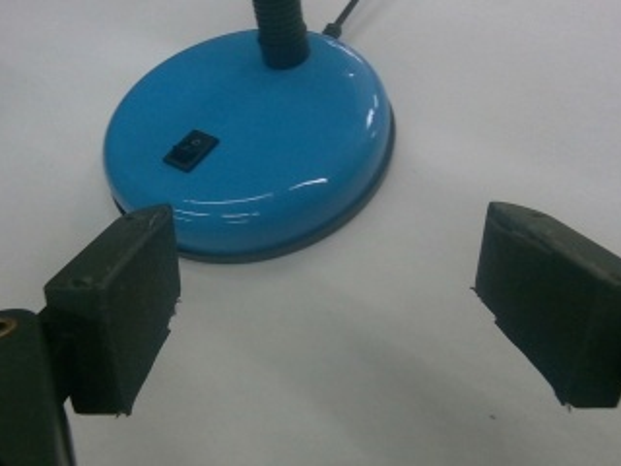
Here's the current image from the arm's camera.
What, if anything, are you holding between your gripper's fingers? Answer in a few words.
Nothing at all.
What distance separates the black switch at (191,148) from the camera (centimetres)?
About 18 centimetres.
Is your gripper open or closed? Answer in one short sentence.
My gripper is open.
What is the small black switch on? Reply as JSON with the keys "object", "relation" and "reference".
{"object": "small black switch", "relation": "on", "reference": "round blue base"}
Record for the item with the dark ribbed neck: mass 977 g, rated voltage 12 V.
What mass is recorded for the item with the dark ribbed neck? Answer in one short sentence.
Its recorded mass is 977 g.
